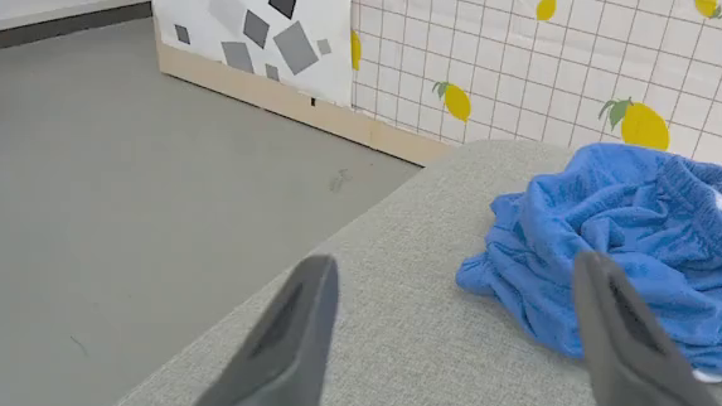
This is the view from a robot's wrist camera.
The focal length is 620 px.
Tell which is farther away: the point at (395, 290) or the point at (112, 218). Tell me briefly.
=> The point at (112, 218).
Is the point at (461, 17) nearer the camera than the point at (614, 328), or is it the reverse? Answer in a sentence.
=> Pretty sure it's the point at (614, 328).
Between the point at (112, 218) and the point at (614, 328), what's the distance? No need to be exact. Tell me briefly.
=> Somewhere around 1.08 m.
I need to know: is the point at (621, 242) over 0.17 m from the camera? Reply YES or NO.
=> YES
